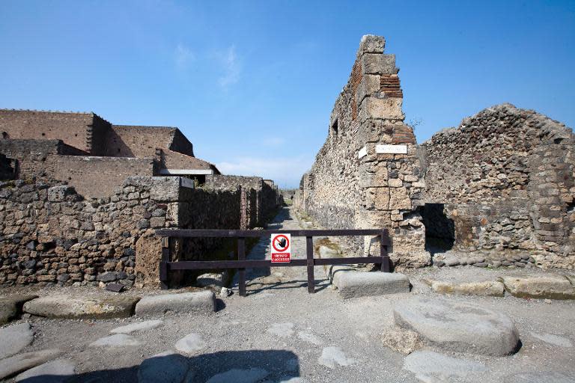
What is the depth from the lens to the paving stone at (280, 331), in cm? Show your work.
Edges: (267, 331), (293, 329)
Real size parallel to the image plane ≈ 34.9 cm
Size in pixels = √((293 - 267)² + (331 - 329)²) = 26 px
Focal length ≈ 260 px
Distance = focal length × real size / size in pixels = 260 × 34.9 / 26 = 349.0 cm
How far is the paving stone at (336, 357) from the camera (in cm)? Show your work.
Edges: (321, 351), (353, 363)
Real size parallel to the image plane ≈ 36.2 cm
Size in pixels = √((353 - 321)² + (363 - 351)²) = 34 px
Distance = focal length × real size / size in pixels = 260 × 36.2 / 34 = 276.8 cm
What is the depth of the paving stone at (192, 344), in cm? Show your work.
Edges: (176, 350), (204, 338)
Real size parallel to the image plane ≈ 35.0 cm
Size in pixels = √((204 - 176)² + (350 - 338)²) = 30 px
Distance = focal length × real size / size in pixels = 260 × 35.0 / 30 = 303.3 cm
